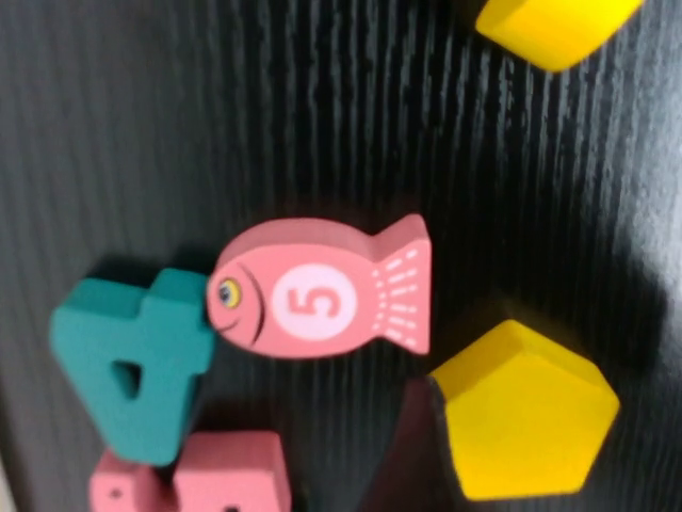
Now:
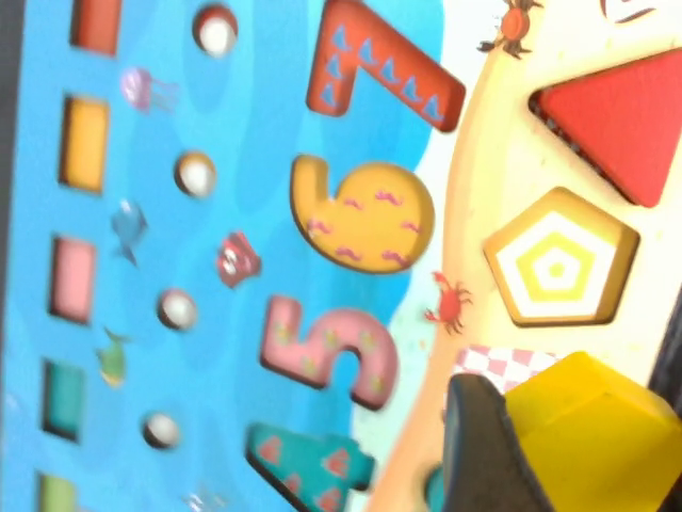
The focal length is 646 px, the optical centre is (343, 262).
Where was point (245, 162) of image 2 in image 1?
out of view
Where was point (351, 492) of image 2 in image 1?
out of view
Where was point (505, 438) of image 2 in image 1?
on the gripper
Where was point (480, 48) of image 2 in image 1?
out of view
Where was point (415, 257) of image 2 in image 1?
out of view
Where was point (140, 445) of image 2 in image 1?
out of view
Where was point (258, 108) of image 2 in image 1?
out of view
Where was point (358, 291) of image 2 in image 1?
out of view
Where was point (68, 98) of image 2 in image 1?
out of view
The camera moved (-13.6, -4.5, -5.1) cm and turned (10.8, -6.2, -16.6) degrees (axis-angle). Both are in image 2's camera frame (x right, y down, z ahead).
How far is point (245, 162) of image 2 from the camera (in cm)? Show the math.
In image 1: out of view, so can't triangulate
Estimated depth ≈ 16.9 cm
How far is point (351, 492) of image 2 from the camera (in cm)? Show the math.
In image 1: out of view, so can't triangulate
Estimated depth ≈ 18.8 cm
